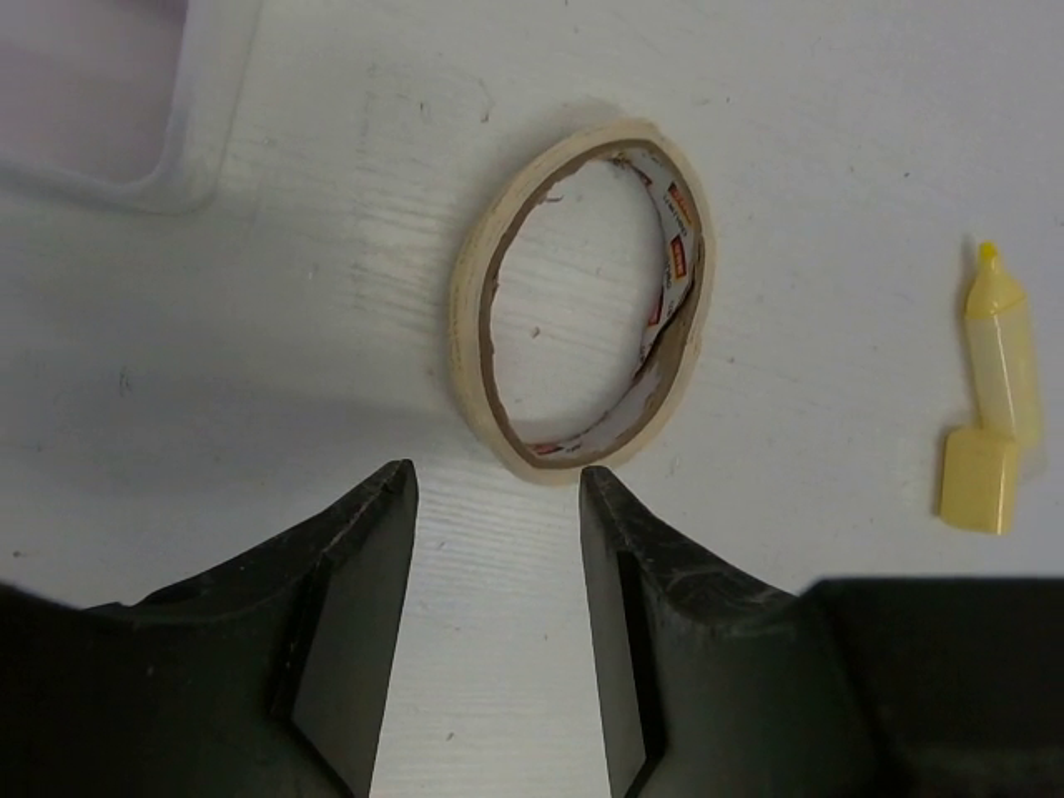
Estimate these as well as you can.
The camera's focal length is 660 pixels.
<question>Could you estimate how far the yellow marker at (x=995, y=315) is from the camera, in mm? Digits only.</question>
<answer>245</answer>
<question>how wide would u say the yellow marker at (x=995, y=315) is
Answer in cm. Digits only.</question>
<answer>2.3</answer>
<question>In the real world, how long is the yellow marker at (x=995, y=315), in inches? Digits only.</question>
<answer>3.1</answer>
